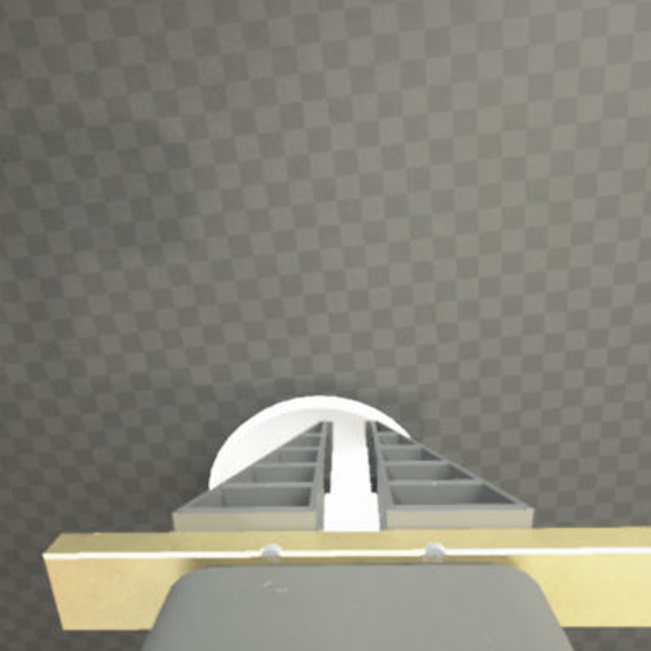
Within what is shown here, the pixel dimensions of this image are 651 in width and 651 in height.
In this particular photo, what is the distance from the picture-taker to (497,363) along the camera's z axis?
0.154 meters

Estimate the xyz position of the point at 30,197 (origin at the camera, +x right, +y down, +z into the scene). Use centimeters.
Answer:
(-11.3, -5.0, 14.1)

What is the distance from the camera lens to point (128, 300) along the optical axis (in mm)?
153

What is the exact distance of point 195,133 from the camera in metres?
0.131

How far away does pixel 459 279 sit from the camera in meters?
0.143

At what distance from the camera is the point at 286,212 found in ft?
0.453

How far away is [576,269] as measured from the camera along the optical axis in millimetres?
140

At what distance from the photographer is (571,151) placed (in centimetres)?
12.6

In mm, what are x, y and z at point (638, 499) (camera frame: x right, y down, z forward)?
(148, 80, 173)

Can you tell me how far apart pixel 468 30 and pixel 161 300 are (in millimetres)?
152

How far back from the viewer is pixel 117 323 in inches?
6.17

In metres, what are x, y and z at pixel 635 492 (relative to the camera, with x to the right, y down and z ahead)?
(0.146, 0.077, 0.172)

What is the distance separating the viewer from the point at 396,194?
0.439 ft
